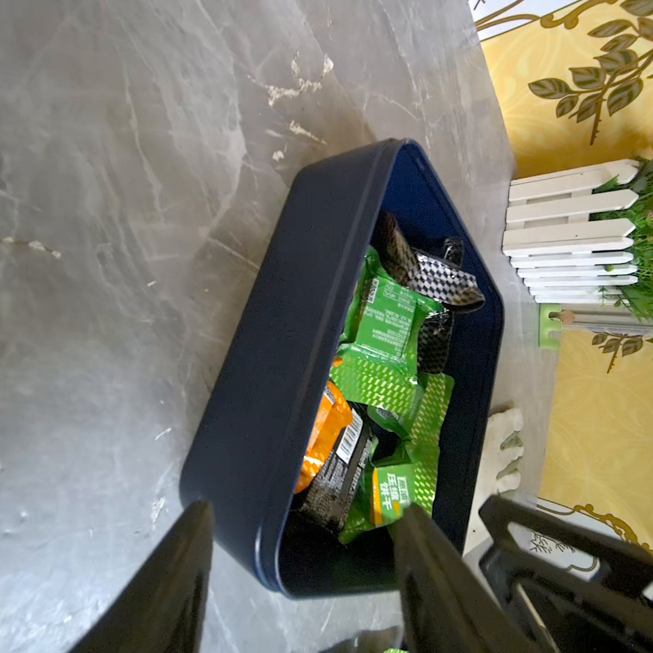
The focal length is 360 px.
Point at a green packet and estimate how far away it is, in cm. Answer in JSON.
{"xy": [399, 484], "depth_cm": 23.5}
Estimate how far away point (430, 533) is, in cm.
7.9
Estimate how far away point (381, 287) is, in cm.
21.2
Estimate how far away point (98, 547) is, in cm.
13.5
